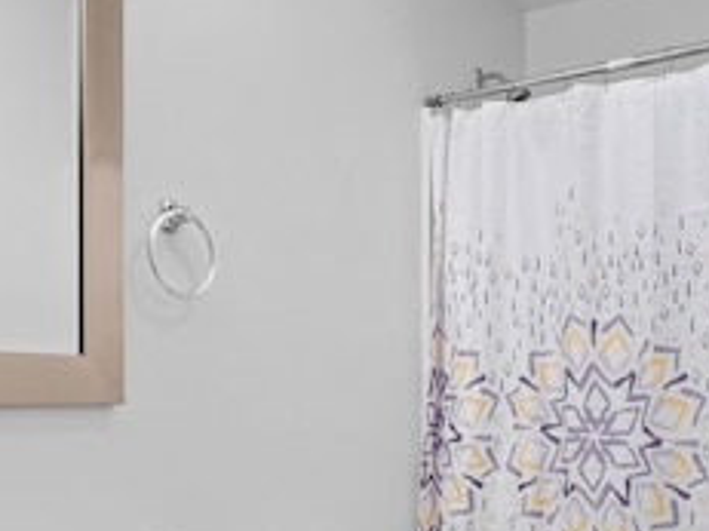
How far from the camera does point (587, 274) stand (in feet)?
6.85

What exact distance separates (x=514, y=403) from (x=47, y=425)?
48.0 inches

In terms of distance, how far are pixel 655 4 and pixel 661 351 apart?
149 centimetres

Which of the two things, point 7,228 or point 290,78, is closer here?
point 7,228

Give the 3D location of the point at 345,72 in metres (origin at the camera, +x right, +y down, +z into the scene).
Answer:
(-0.01, -0.44, 2.13)

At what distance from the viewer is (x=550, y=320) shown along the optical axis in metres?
2.12

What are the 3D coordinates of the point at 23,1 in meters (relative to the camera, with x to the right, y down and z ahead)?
(-0.49, -0.38, 1.40)

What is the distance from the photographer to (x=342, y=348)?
6.54 ft

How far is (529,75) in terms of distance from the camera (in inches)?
125

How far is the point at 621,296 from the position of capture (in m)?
2.03

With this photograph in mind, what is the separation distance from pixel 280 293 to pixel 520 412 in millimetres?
730

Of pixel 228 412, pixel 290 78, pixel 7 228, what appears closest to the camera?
pixel 7 228

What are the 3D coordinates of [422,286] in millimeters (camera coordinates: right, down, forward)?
(198, 74, 2348)

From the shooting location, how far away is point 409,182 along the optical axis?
7.76ft

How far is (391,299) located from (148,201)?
0.85 metres

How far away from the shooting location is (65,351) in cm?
134

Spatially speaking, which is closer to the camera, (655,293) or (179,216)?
(179,216)

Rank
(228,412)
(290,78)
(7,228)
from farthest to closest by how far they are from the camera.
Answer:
1. (290,78)
2. (228,412)
3. (7,228)

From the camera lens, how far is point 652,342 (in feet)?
6.43

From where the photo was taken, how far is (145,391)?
1.46 m

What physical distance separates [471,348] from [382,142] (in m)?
0.58

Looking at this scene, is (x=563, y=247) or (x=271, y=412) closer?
(x=271, y=412)
